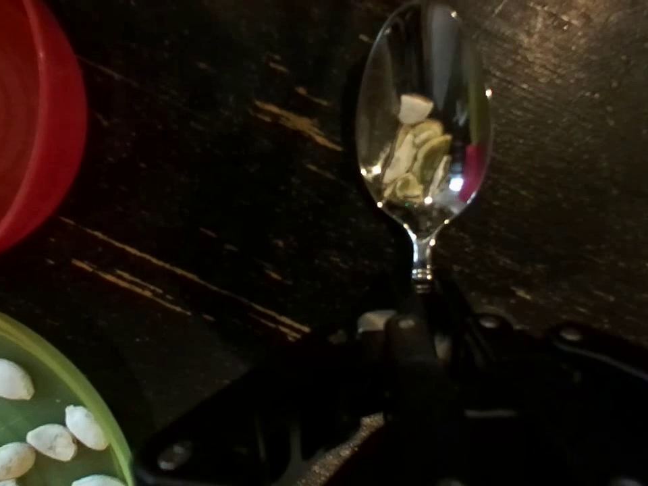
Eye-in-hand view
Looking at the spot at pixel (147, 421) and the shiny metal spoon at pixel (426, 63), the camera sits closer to the shiny metal spoon at pixel (426, 63).
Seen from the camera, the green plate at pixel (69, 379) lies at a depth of 0.169 meters.
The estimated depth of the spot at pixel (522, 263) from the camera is 0.172 meters.
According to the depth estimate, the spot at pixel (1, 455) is 0.175 meters from the camera.
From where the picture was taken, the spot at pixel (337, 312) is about 0.176 meters away.
